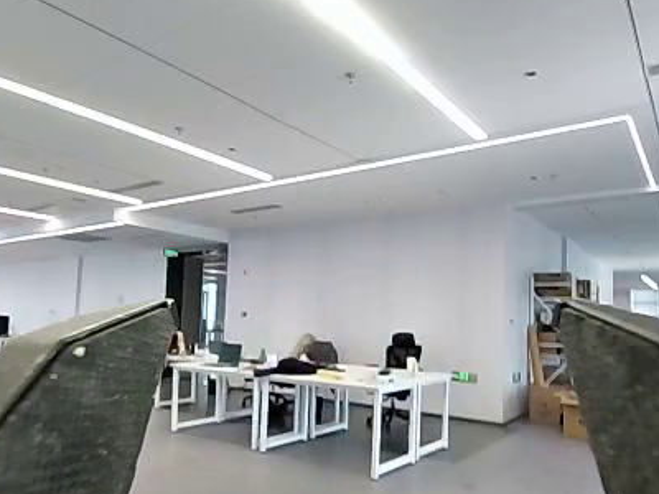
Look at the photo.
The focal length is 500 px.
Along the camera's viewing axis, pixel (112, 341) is 8.0 centimetres out.
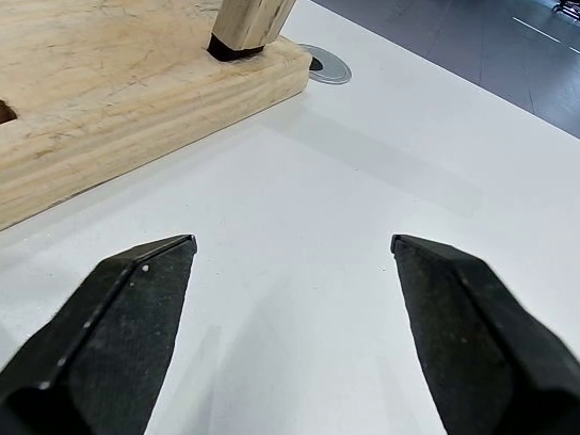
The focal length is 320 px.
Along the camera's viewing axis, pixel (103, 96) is 14.4 centimetres out.
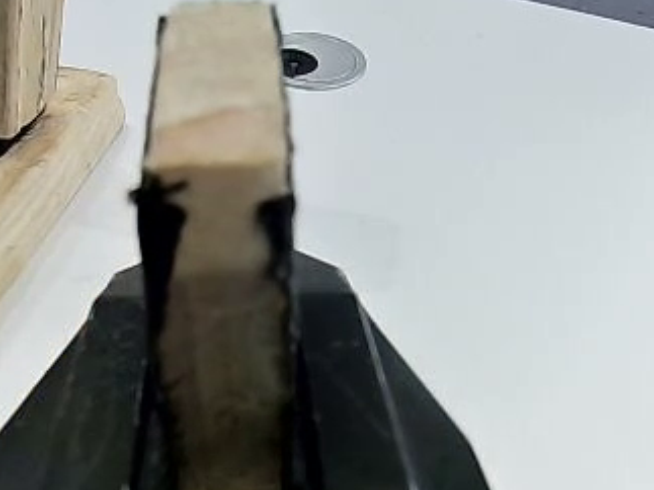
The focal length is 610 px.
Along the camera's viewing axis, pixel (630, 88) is 30.2 centimetres out.
